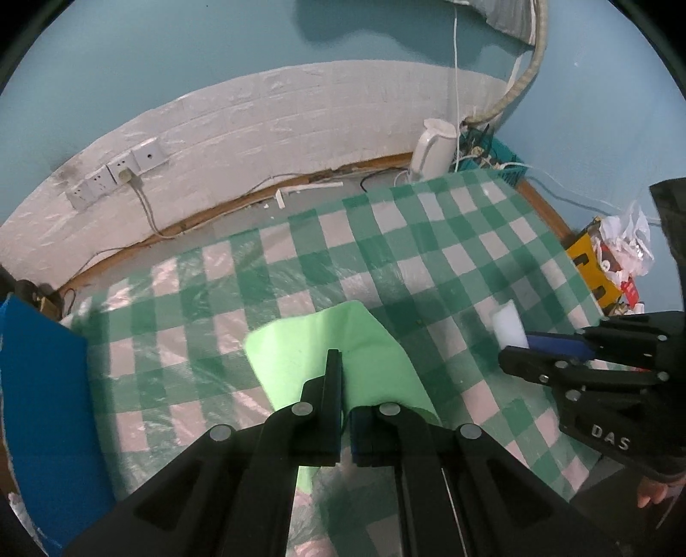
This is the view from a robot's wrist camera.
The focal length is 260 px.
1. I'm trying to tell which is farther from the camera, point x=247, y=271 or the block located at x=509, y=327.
It would be point x=247, y=271.
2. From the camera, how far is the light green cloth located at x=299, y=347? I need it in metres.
0.146m or so.
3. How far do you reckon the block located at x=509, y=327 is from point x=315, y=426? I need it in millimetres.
About 129mm.
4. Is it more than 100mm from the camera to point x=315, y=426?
no
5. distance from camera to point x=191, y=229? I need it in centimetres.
Approximately 73.6cm.
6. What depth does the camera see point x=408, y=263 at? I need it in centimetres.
About 25.9cm.
